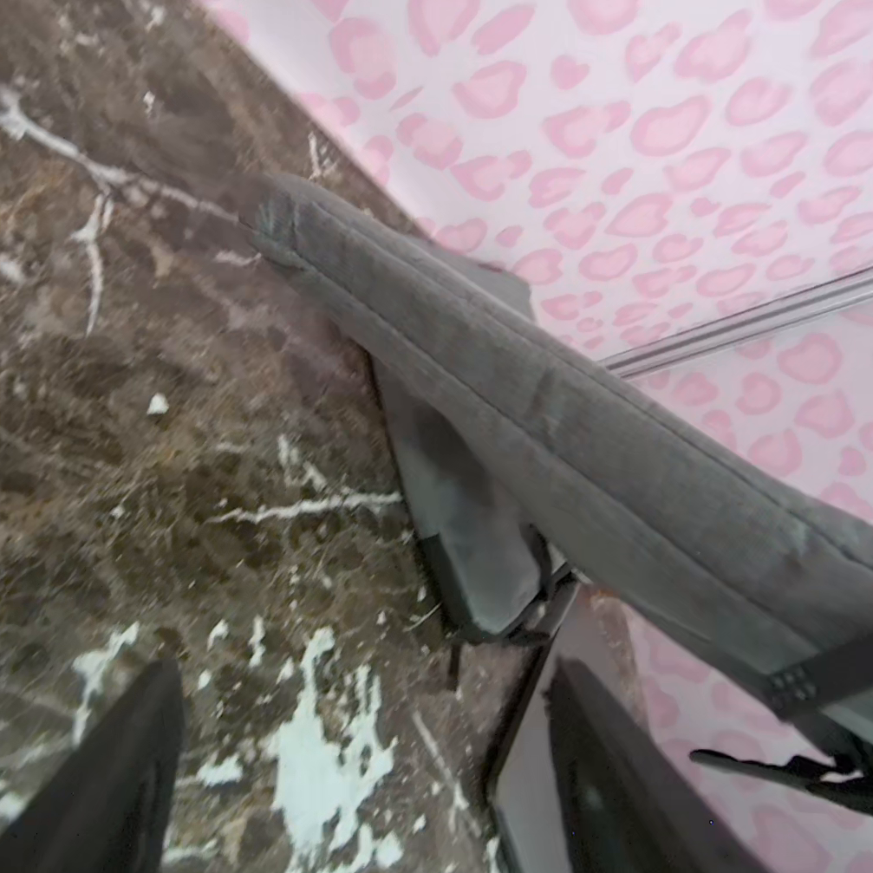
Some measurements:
Question: In 3D, how far are the fingertips from the laptop at pixel (520, 795)? Report lengths in m. Number only.
Answer: 0.401

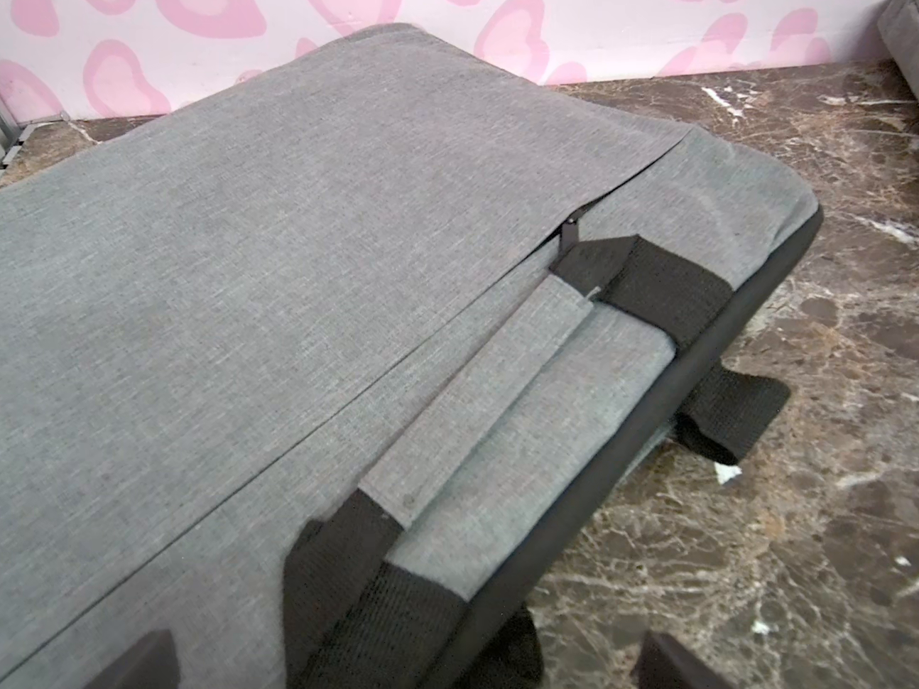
Question: In 3D, how far are the fingertips from the black handle strap at pixel (366, 619)? Report lengths in m. Number only.
Answer: 0.027

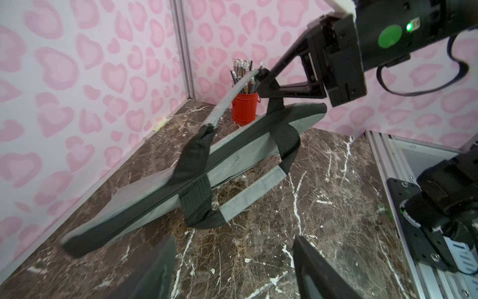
Question: In 3D, how far are the fingertips from the grey laptop bag at pixel (155, 196)? Report lengths in m. Number only.
Answer: 0.119

